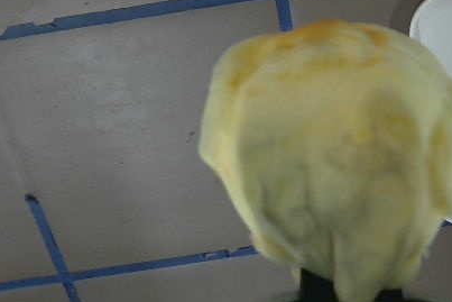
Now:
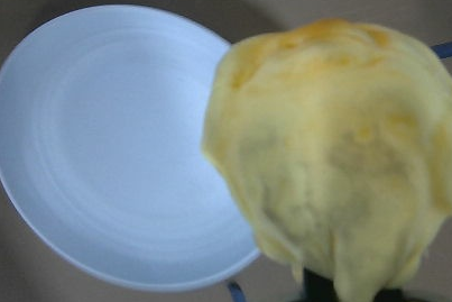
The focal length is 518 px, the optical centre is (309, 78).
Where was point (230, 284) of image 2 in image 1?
[32, 197]
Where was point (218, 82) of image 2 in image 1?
moved
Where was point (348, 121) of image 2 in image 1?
moved
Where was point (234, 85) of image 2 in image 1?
moved
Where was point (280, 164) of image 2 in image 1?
moved
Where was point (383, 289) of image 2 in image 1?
on the gripper
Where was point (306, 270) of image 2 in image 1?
on the gripper
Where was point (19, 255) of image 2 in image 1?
out of view
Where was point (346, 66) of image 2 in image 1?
moved
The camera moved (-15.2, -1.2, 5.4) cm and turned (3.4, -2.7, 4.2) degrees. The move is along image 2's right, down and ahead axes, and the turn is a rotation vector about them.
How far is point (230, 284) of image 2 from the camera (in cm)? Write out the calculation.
Match in image 1: (32, 197)
Lens distortion: small
Without the rotation = (32, 197) rotated by (-3.4, 2.7, -4.2) degrees = (69, 246)
Shift in x = 69 − 230 = -161 px
Pixels from centre = 69 − 309 = -240 px
Depth = (focal length × move right − pixels from centre × move ahead) ÷ shift = (518 × (-15.2) − (-240) × 5.4) ÷ (-161) = (-7873.6 − (-1296)) ÷ (-161) = -6577.6 ÷ (-161) = 40.9 cm
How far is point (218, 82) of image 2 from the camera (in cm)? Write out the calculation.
Match in image 1: it moved, so can't triangulate
Depth by eye ≈ 15.7 cm
